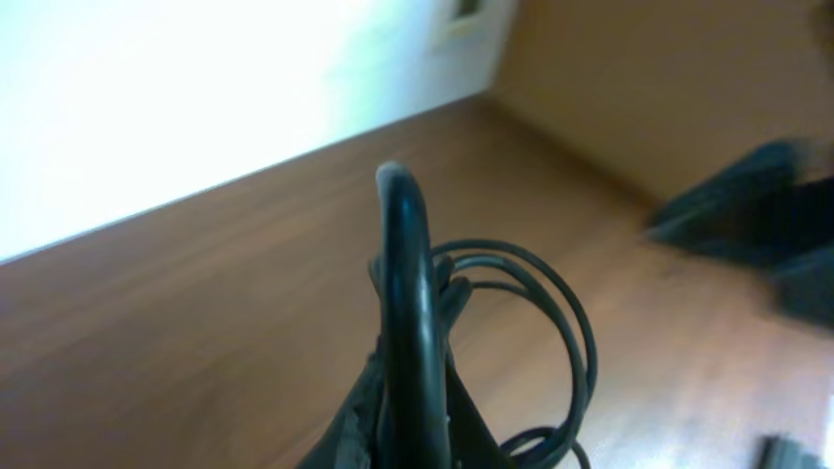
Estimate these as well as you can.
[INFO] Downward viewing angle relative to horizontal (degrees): 46
